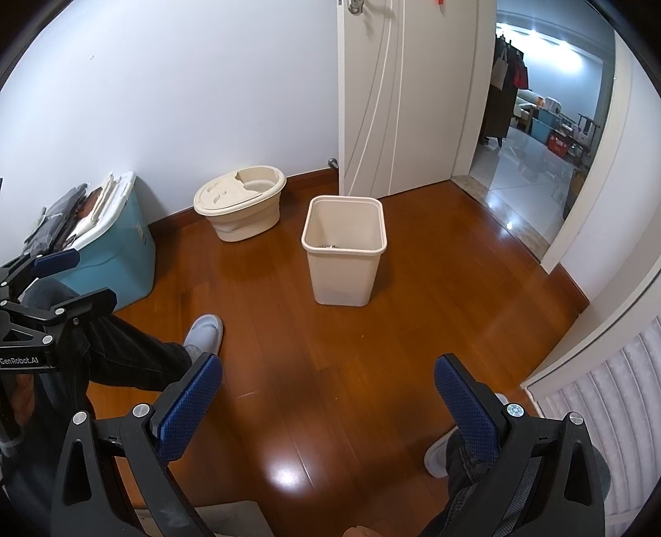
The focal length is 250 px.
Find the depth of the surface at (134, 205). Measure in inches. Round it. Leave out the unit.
30
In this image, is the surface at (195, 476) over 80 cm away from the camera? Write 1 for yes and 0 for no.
0
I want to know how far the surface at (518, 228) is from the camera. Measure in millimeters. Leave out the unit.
1066
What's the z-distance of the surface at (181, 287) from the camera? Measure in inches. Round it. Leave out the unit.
33
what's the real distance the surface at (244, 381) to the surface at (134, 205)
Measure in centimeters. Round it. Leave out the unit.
81
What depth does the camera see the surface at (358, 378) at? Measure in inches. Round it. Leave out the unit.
26
